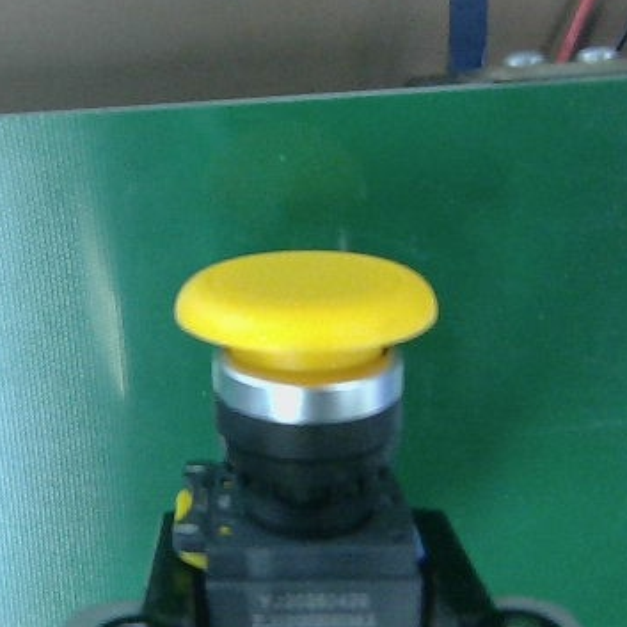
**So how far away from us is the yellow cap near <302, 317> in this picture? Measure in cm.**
around 13.0cm

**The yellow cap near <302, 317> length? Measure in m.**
around 0.043m

